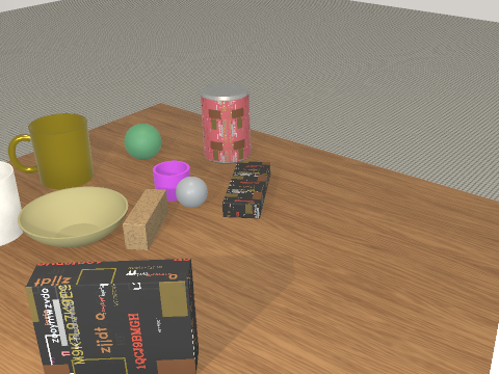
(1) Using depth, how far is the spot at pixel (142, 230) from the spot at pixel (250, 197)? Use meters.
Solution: 0.155 m
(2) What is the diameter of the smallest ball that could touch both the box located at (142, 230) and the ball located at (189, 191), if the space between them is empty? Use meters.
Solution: 0.015 m
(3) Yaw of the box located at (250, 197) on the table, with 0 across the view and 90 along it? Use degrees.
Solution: 82°
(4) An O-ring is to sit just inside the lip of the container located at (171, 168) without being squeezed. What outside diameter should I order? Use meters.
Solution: 0.044 m
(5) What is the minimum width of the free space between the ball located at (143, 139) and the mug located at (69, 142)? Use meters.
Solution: 0.055 m
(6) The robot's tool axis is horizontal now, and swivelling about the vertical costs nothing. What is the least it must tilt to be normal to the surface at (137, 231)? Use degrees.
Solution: 0°
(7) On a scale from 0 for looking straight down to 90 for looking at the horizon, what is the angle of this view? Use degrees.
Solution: 63°
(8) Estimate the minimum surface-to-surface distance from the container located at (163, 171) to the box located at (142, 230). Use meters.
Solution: 0.034 m
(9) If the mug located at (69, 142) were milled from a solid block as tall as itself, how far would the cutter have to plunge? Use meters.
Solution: 0.083 m
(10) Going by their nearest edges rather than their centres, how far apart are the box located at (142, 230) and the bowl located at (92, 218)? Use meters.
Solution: 0.004 m
